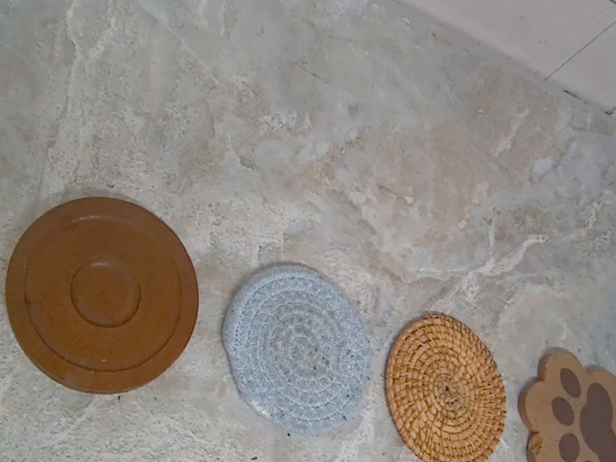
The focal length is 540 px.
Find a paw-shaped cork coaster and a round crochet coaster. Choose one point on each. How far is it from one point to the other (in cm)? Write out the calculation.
Paw-shaped cork coaster: pixel (582, 451), depth ≈ 42.1 cm
Round crochet coaster: pixel (294, 331), depth ≈ 35.2 cm
Offset in the image plane ≈ 24.8 cm
Depth offset = 42.1 - 35.2 = 6.9 cm
Straight-line distance = √(offset in the image plane² + depth offset²) = √(24.8² + 6.9²) = 25.7 cm
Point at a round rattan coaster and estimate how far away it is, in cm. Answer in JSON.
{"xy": [443, 371], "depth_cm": 39.2}
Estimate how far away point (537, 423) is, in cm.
41.0
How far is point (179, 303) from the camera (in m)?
0.324
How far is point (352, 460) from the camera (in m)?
0.352
